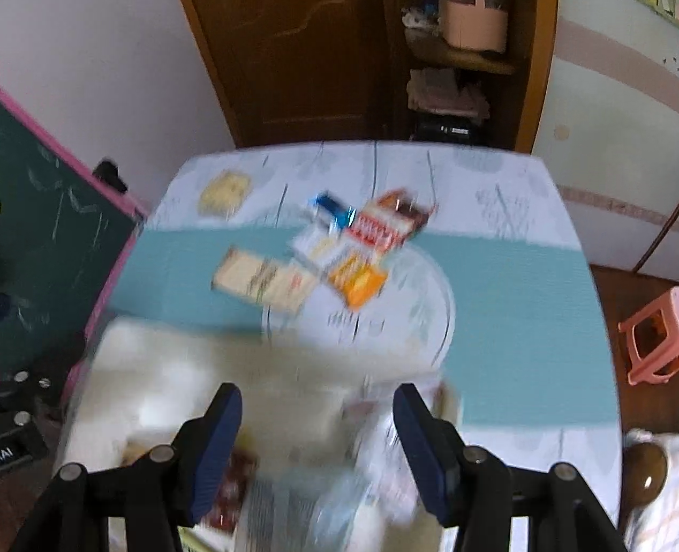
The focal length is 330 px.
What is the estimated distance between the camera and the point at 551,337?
295mm

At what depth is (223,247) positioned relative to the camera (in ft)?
1.378

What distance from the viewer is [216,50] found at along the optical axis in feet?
3.976

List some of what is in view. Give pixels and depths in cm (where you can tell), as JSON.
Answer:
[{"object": "pink stool", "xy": [667, 335]}, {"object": "small yellow snack", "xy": [225, 190], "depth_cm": 45.1}, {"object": "counter", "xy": [520, 300], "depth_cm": 32.5}, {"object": "orange packet", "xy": [359, 281], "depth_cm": 34.0}, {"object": "tan rectangular packet", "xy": [263, 281], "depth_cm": 36.1}, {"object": "red-and-white packet", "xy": [383, 228], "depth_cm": 37.0}]

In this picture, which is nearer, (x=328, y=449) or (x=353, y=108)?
(x=328, y=449)

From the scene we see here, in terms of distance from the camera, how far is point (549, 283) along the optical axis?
1.095 ft

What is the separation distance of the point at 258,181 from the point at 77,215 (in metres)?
0.432

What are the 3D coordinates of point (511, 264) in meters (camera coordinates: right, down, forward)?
(0.206, -0.017, 0.354)

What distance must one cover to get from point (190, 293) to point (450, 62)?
2.753ft

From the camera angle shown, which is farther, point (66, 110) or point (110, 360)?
point (66, 110)

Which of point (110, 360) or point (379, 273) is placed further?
point (379, 273)

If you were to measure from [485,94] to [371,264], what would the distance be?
103.4cm

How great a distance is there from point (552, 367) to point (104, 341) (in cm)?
44.9

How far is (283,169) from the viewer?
0.506m

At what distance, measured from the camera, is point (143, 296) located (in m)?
0.389

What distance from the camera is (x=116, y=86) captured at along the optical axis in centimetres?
80.0

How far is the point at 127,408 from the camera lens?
0.270 m

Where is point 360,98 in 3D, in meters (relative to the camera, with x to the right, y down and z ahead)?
(0.109, -0.847, 1.397)
